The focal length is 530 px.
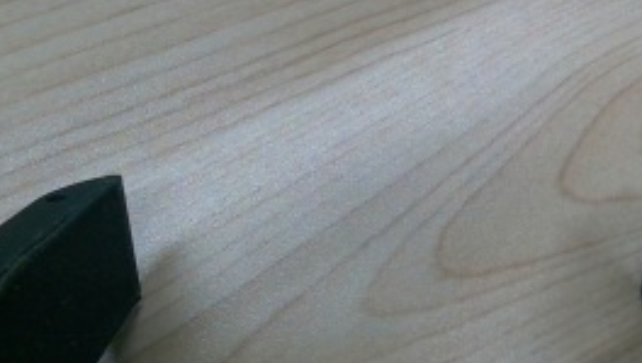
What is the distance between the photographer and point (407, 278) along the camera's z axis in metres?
0.096

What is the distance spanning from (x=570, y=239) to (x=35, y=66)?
0.387ft

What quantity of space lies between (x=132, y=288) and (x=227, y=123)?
38mm

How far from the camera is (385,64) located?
116 millimetres

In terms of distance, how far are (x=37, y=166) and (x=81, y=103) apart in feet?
0.053

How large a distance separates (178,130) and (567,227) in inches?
3.16

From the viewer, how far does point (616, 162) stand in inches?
4.12

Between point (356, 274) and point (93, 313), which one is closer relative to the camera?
point (93, 313)

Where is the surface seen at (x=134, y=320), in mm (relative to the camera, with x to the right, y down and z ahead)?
(-33, 25, 95)

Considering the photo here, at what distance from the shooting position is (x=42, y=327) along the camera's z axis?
0.205ft

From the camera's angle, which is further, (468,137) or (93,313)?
(468,137)

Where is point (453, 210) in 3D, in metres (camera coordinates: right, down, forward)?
(0.026, 0.006, 0.101)

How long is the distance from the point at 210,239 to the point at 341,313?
0.028m

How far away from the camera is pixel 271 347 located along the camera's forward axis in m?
0.092

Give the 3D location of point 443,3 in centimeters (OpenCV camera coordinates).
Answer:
(2.9, -4.2, 12.3)

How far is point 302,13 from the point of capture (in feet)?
0.404

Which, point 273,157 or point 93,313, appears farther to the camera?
point 273,157

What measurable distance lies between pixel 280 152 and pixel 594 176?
6.4cm

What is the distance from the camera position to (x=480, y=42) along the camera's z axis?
11.8 cm

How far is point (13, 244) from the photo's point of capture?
0.207ft

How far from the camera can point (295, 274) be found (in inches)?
3.82
